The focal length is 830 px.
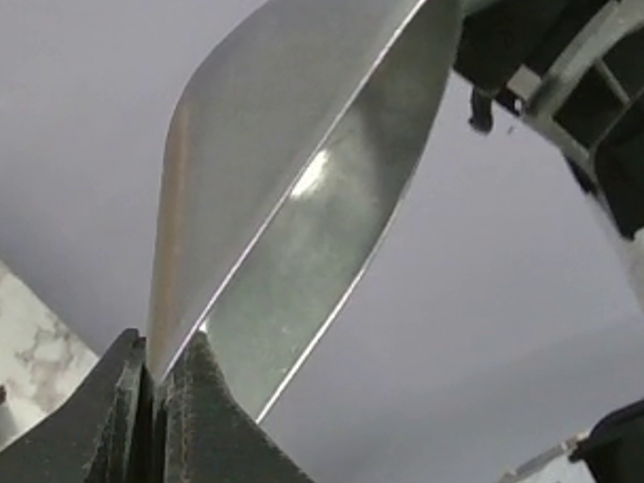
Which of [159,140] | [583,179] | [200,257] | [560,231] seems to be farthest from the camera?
[560,231]

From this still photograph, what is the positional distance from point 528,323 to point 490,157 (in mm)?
179

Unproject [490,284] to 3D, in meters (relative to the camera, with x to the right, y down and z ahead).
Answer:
(0.156, 0.041, 0.817)

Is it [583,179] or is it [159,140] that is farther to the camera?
[159,140]

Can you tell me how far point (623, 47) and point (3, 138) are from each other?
59.2 centimetres

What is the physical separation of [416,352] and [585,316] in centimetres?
16.2

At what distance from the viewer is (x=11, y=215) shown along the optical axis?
0.76 metres

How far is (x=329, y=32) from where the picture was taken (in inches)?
6.51

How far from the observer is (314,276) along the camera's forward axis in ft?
0.65

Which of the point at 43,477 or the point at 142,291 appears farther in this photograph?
the point at 142,291

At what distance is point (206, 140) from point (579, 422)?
82.3 centimetres

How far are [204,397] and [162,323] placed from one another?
0.082 feet

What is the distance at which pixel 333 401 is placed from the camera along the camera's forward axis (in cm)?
87.3

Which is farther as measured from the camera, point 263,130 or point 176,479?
point 263,130

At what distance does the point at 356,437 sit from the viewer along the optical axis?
895 mm

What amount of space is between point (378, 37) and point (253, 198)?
0.04m

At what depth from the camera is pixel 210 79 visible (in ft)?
0.55

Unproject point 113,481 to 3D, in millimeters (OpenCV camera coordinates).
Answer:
(-20, 23, 78)

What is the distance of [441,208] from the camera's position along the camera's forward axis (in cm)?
77.8

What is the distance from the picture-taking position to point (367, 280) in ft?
2.66

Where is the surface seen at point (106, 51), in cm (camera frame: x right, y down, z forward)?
(-18.6, -16.4, 70.1)

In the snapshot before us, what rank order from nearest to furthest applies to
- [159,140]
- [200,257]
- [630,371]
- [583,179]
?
[200,257], [583,179], [159,140], [630,371]

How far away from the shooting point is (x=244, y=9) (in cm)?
69.4
